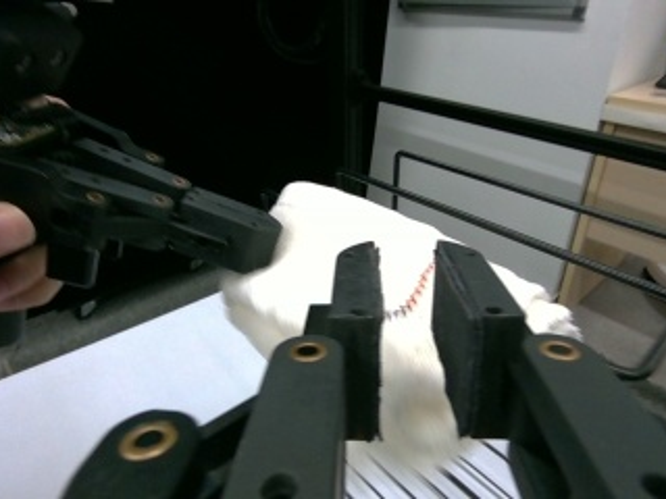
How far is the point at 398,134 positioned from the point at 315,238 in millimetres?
1632

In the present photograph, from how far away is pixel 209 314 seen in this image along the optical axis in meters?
0.578

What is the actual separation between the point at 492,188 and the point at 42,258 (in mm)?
1467

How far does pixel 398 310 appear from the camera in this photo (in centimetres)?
14.4

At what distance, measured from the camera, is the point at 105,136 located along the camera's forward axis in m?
0.208

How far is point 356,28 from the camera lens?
4.485ft

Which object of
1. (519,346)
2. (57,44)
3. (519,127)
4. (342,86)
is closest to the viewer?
(519,346)

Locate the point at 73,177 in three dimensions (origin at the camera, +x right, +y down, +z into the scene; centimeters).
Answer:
(-9.3, -2.6, 16.9)

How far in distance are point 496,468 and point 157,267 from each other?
1.545m

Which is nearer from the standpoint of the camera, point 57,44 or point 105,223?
point 105,223

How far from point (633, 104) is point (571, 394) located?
1318 mm

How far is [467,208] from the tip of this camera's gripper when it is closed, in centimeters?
156.0

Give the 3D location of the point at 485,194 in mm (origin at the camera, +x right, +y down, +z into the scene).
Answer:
(524, -189, 1514)

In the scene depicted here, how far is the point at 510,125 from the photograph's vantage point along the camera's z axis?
1024 mm

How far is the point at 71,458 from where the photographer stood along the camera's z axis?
1.341 feet

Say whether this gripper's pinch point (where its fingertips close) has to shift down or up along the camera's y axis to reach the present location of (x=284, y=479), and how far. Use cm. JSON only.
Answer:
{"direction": "down", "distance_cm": 1.8}

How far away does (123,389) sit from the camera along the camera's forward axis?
18.71 inches

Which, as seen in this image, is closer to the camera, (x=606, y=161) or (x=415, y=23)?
(x=606, y=161)

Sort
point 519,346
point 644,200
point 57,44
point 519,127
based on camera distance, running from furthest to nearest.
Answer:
point 644,200 > point 519,127 > point 57,44 > point 519,346

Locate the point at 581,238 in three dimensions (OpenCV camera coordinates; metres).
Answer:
(0.766, -0.036, 1.337)

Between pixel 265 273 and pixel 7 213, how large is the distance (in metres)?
0.091

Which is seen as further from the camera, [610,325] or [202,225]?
[610,325]

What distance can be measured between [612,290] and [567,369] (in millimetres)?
1860

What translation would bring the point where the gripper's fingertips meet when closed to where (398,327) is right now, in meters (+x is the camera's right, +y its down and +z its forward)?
(0.003, 0.017, 0.025)

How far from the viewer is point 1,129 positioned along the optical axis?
17.3 centimetres

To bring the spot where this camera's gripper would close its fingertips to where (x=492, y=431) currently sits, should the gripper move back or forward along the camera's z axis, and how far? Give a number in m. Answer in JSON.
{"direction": "back", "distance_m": 0.032}

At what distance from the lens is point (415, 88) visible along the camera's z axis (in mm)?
1583
